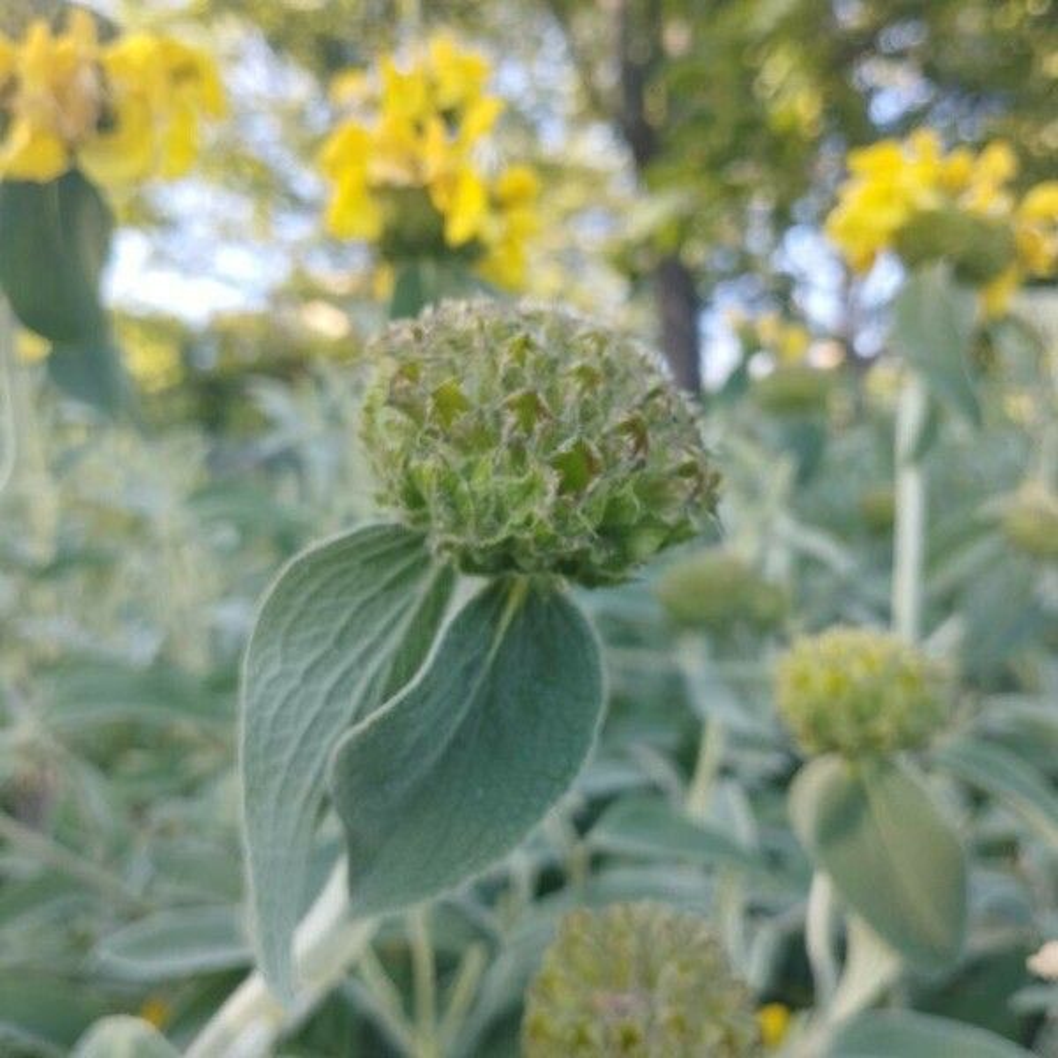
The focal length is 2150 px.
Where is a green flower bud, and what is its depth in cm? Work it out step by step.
Pixel: (533, 443)
Opposite edges: (374, 379), (709, 510)
Size in the image = sqrt((709 - 374)^2 + (510 - 379)^2) = 360 px
Physical size ≈ 4.6 cm
Distance from the camera = focal length * physical size / size in the image = 2150 * 4.6 / 360 = 27.5 cm
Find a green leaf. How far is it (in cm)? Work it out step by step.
Pixel: (320, 695)
Opposite edges: (263, 970), (379, 526)
Size in the image = sqrt((379 - 263)^2 + (970 - 526)^2) = 459 px
Physical size ≈ 6.0 cm
Distance from the camera = focal length * physical size / size in the image = 2150 * 6.0 / 459 = 28.1 cm
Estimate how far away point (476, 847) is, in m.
0.272
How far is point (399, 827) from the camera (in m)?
0.274
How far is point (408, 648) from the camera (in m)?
0.291
